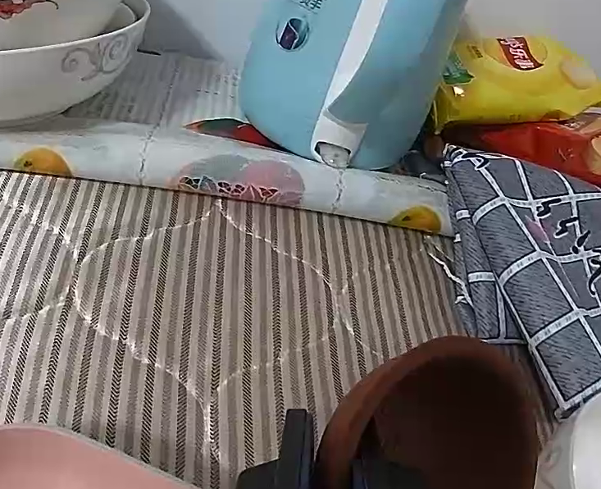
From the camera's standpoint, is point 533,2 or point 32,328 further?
point 533,2

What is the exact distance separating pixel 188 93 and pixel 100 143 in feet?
0.410

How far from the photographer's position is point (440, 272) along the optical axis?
33.3 cm

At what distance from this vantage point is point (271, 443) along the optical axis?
220mm

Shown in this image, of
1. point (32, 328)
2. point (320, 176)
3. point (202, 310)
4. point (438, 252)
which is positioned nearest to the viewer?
point (32, 328)

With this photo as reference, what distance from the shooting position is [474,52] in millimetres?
412

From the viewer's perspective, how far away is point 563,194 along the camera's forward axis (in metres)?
0.329

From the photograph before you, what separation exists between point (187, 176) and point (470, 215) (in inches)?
6.97

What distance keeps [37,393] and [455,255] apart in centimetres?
26.3

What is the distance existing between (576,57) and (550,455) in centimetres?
35.6

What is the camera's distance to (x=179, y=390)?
0.224 metres

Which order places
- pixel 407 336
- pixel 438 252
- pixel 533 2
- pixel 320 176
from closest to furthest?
pixel 407 336 < pixel 320 176 < pixel 438 252 < pixel 533 2

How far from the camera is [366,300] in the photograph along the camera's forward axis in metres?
0.297

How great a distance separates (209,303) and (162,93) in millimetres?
203

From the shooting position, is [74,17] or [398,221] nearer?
[74,17]

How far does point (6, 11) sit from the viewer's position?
22.5 cm

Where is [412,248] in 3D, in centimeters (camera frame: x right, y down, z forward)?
(7.7, 0.2, 34.1)

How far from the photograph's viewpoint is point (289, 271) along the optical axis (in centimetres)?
29.3

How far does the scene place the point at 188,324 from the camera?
0.819ft

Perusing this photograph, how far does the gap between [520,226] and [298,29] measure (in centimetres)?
18.7

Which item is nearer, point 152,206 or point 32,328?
point 32,328

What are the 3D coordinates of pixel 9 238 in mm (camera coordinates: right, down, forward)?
(-163, -7, 249)

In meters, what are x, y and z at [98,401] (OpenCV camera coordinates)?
(-0.092, 0.069, 0.207)
